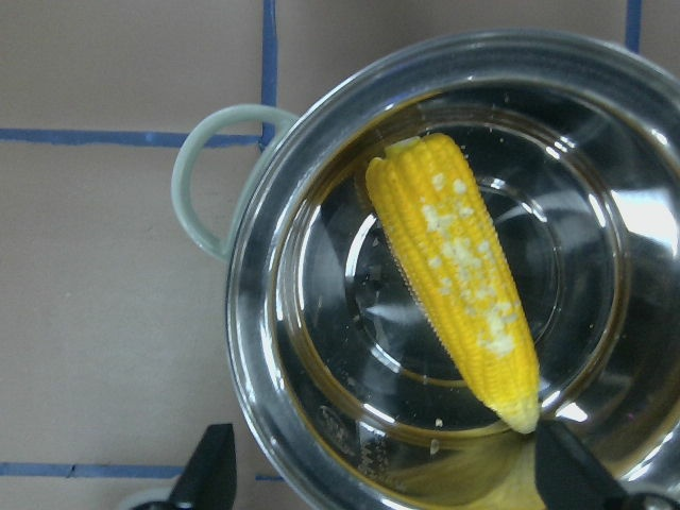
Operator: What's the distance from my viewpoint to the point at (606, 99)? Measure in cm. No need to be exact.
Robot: That's 21 centimetres.
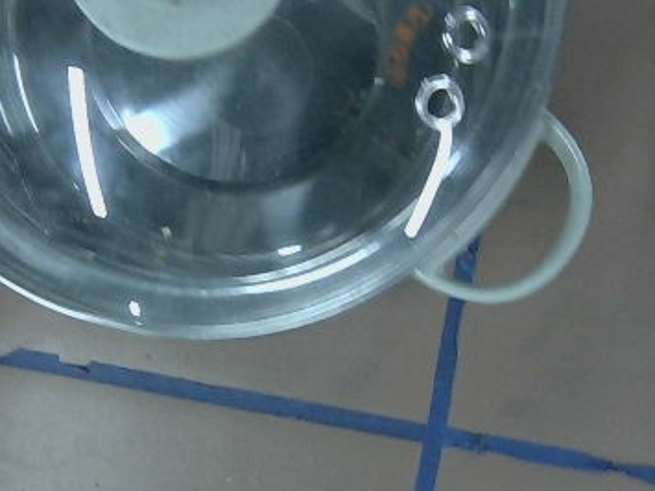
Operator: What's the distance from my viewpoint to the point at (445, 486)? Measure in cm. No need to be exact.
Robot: That's 42 centimetres.
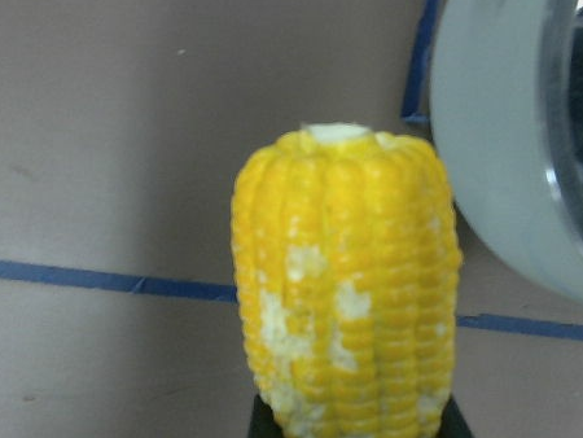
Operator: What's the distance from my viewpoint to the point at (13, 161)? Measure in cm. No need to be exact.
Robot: That's 34 centimetres.
